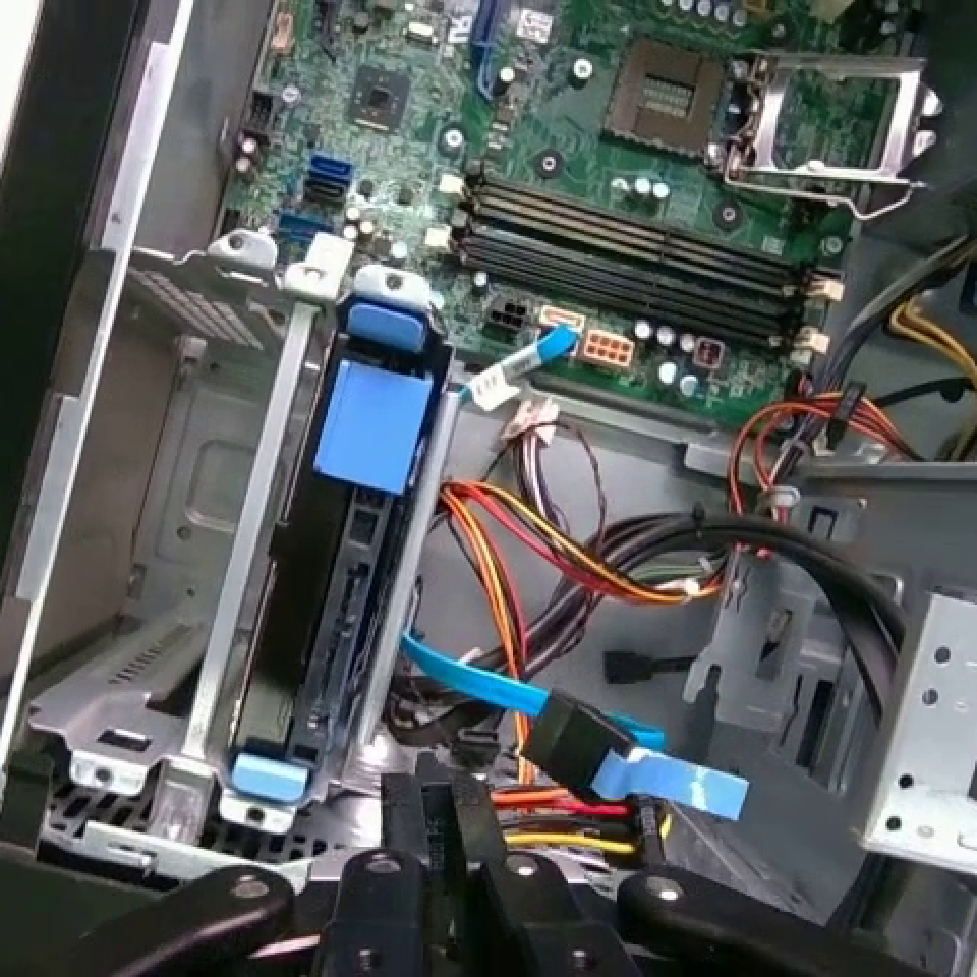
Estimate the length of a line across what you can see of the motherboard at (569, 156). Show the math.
True size ≈ 24.2 cm
Opposite edges: (256, 84), (851, 222)
Apparent size = √((851 − 256)² + (222 − 84)²) = 611 px
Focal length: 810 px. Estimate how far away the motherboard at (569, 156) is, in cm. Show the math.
Distance = focal length × true size / apparent size = 810 × 24.2 / 611 = 32.1 cm
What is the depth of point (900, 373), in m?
0.33
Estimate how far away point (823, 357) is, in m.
0.33
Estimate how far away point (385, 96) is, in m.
0.31
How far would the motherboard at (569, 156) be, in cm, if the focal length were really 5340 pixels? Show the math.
Distance = focal length × true size / apparent size = 5340 × 24.2 / 611 = 211.5 cm
